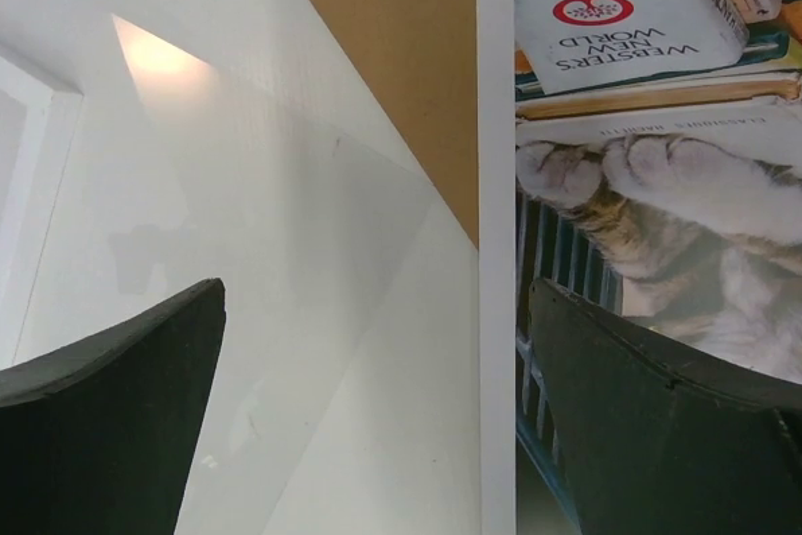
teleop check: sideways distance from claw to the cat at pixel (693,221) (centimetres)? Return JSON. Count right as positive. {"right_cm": 12.5}
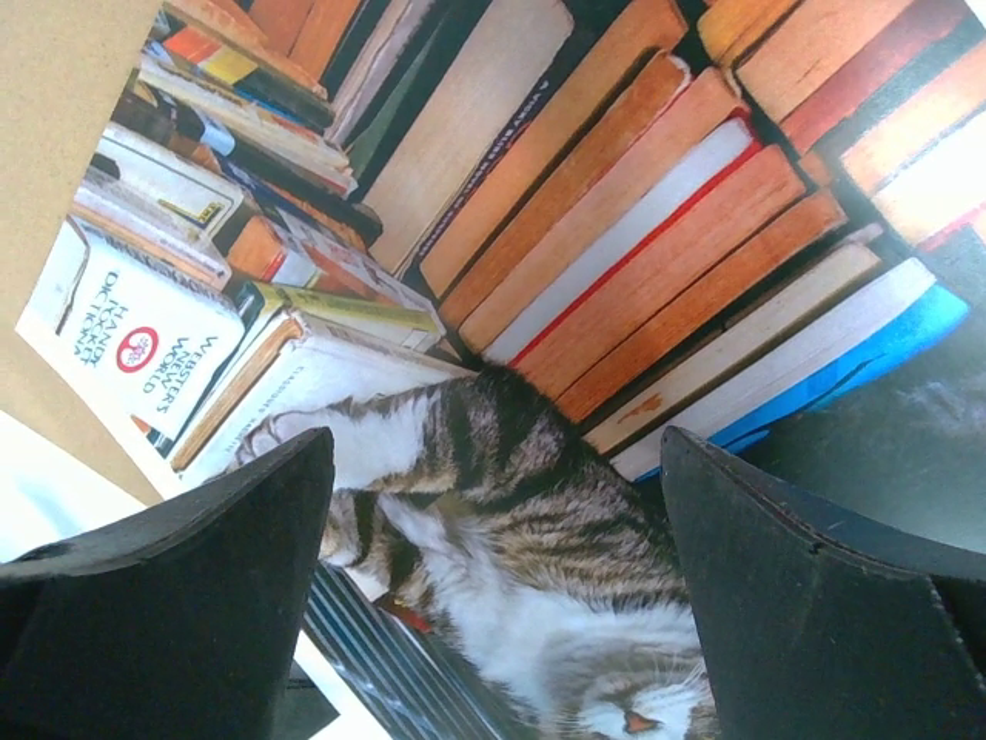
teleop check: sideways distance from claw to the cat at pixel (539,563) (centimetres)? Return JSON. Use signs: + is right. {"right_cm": 1.3}
